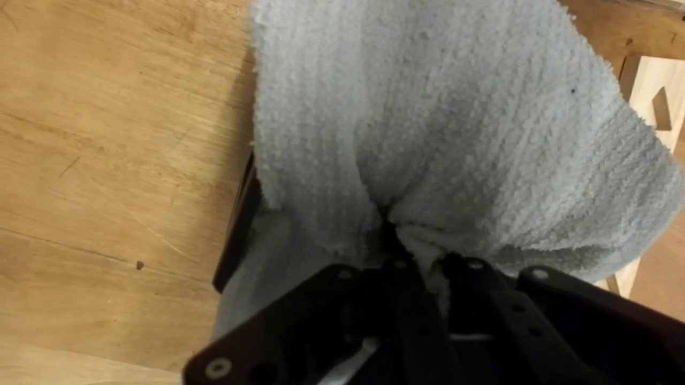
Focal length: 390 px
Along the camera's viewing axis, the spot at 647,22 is 28.5 centimeters out.
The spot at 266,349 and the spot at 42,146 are 23.4 centimeters apart.
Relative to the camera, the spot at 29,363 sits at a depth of 27.4 centimeters.
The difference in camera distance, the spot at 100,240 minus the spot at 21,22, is 4.1 centimeters.
